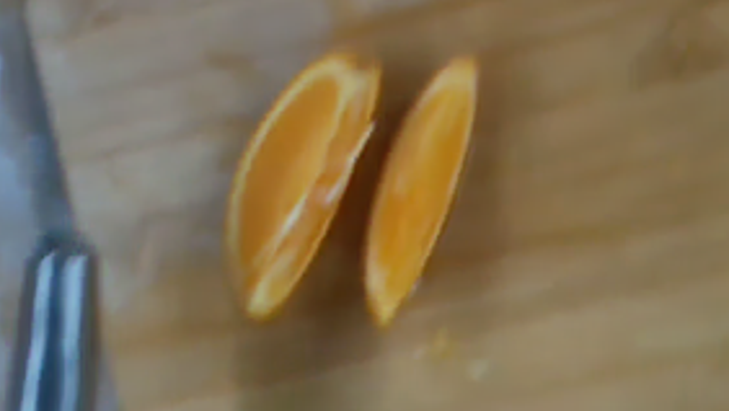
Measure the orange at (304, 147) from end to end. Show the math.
Actual size ≈ 7.7 cm
Opposite edges: (240, 294), (346, 53)
Size in the image = √((346 − 240)² + (294 − 53)²) = 263 px
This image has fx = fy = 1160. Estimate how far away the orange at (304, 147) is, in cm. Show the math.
Distance from the camera = focal length × actual size / size in the image = 1160 × 7.7 / 263 = 34.0 cm
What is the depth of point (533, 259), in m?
0.363
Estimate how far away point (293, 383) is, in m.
0.368
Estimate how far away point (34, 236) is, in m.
0.387
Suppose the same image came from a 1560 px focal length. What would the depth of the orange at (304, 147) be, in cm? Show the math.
Distance from the camera = focal length × actual size / size in the image = 1560 × 7.7 / 263 = 45.7 cm
